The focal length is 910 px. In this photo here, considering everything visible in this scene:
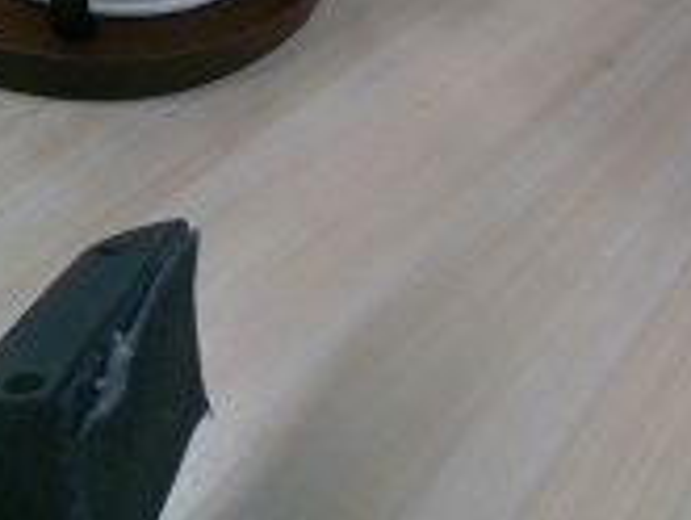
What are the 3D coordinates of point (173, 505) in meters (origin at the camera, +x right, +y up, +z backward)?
(-0.025, -0.036, -0.137)

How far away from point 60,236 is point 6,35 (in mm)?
40

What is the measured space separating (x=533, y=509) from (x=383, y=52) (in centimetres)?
10.5

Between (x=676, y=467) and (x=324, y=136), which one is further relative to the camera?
(x=324, y=136)

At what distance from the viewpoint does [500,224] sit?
0.181m

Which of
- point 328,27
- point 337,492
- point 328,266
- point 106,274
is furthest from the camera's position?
point 328,27

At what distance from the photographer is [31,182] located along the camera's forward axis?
164mm

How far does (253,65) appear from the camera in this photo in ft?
0.628

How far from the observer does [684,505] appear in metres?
0.155

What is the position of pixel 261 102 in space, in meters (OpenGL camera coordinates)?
(-0.017, 0.032, -0.186)

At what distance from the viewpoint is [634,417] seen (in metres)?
0.163

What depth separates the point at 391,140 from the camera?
18.8 cm

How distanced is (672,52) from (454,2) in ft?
0.191

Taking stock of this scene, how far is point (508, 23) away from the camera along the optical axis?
21.8 cm

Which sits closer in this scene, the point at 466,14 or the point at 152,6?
the point at 152,6

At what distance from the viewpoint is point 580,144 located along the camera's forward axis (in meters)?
0.200

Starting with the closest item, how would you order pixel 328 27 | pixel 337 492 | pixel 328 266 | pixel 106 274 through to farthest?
pixel 106 274 → pixel 337 492 → pixel 328 266 → pixel 328 27

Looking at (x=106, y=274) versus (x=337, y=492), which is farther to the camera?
(x=337, y=492)

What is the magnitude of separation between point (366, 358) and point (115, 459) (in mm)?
85

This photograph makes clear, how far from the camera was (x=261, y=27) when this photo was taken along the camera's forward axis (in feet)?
0.605

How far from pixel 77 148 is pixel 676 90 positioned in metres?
0.141

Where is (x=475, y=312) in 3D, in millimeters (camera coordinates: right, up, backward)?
(24, -10, -168)

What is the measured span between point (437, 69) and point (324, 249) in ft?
0.194
